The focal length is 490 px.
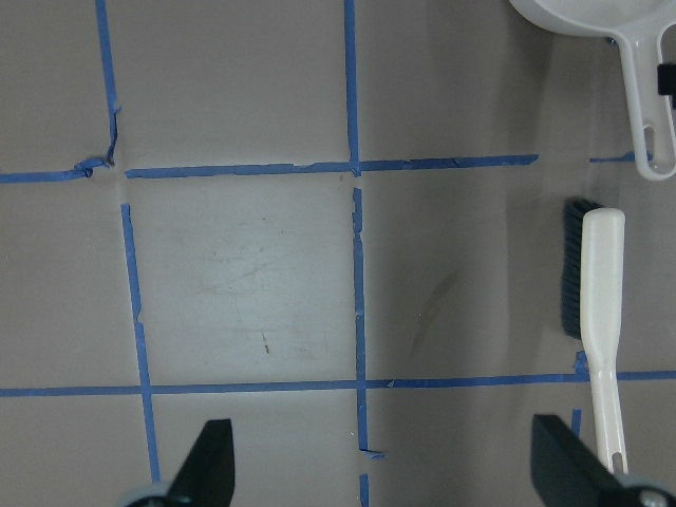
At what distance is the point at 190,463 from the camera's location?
12.0cm

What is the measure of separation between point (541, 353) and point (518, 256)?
0.373 feet

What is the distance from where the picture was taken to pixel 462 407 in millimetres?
550

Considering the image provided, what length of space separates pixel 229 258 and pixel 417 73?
10.52 inches

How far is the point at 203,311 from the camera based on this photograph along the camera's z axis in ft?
1.74

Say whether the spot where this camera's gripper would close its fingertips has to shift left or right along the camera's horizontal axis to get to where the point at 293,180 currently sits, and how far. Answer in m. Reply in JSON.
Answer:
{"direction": "left", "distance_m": 0.061}

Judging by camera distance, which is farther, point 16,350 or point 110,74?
point 16,350

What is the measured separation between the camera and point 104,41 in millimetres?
475

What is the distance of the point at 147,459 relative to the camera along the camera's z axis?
0.56 meters

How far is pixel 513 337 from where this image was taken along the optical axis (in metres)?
0.53

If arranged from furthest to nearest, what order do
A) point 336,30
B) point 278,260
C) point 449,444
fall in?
point 449,444
point 278,260
point 336,30

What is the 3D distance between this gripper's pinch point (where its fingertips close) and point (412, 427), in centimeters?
42.3

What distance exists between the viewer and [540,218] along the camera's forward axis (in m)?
0.51

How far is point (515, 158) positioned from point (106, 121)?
1.358 feet

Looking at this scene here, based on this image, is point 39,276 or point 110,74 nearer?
point 110,74

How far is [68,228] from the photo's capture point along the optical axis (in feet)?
1.68

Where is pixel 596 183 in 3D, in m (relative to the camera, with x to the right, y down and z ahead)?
(0.261, -0.074, 0.500)

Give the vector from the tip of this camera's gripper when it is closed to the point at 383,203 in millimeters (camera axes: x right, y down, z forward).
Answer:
(32, -111, 345)

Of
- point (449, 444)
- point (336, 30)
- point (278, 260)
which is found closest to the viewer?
point (336, 30)

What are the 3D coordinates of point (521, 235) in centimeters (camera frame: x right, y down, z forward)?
(18.8, -2.1, 51.1)

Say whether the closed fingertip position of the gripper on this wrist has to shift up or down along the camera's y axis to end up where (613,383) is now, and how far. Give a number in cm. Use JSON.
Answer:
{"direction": "down", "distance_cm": 6.8}

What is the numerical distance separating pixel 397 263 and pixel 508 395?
19.7 centimetres

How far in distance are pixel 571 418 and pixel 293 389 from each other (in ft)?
1.04

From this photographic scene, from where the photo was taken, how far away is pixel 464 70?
0.48 m

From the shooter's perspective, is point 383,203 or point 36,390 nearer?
point 383,203

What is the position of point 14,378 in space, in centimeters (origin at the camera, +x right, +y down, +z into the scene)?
(-36.5, 13.8, 54.5)

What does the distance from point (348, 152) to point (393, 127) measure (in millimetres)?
52
